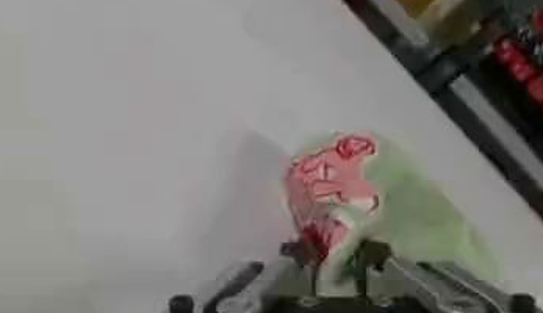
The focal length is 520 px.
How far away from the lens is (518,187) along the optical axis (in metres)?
1.64

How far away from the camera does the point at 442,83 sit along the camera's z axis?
1.20m

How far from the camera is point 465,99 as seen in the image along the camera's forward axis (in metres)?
1.28

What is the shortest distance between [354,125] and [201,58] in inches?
5.58

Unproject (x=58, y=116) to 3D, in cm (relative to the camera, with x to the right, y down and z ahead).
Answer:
(-8.3, -1.6, 20.7)

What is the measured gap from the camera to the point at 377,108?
0.44 meters

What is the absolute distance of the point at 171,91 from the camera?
0.860ft

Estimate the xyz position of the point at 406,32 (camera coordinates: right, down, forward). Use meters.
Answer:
(0.330, -0.305, 1.230)

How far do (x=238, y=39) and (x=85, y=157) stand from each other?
16.3cm

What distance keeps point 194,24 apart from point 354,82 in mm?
177

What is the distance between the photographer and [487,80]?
51.04 inches

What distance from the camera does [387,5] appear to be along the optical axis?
1210 mm

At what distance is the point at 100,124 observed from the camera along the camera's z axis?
0.22 m

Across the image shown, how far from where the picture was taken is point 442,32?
122.1cm

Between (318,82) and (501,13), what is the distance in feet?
2.85

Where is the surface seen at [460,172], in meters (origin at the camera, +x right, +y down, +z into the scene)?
(0.188, 0.016, 0.503)

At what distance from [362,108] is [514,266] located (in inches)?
8.00
